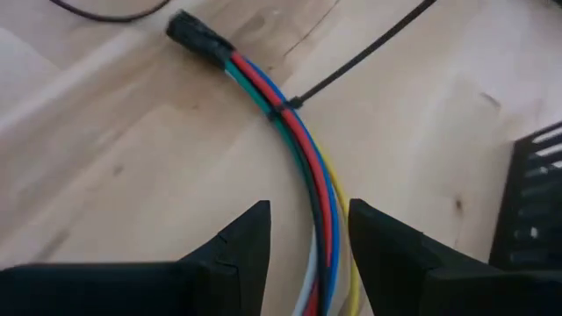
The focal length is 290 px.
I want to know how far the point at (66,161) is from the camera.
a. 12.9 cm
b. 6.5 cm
a
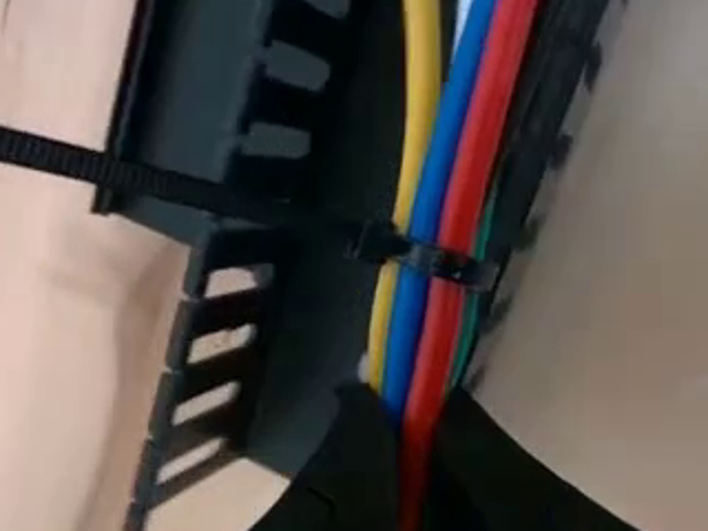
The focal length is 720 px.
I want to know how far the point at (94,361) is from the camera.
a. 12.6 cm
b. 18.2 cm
b
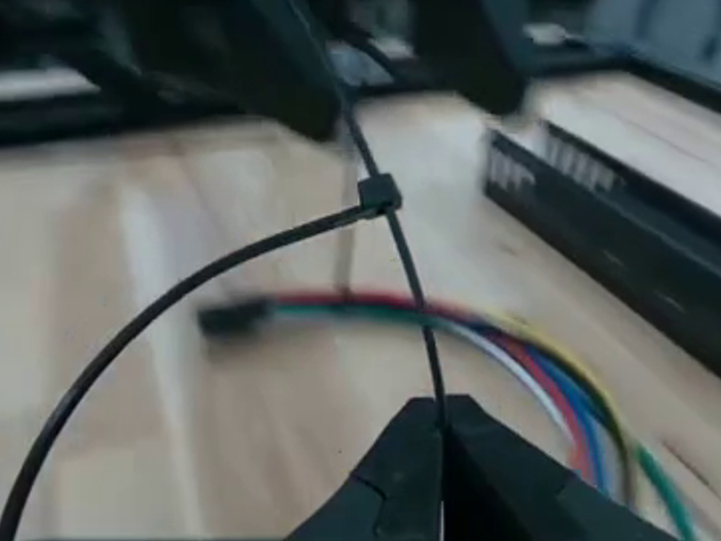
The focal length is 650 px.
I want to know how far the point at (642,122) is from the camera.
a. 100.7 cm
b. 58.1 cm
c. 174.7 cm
b
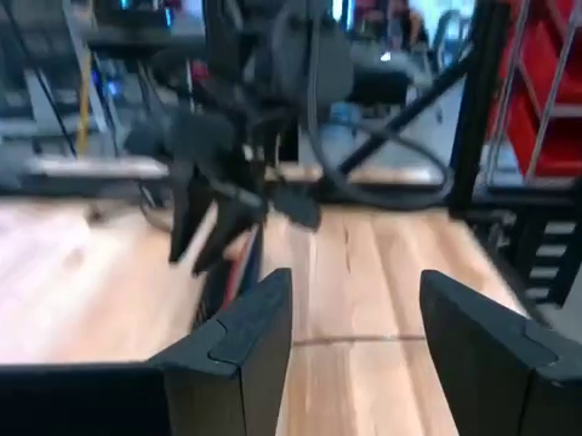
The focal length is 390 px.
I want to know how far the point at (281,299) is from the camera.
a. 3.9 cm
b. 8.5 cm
b
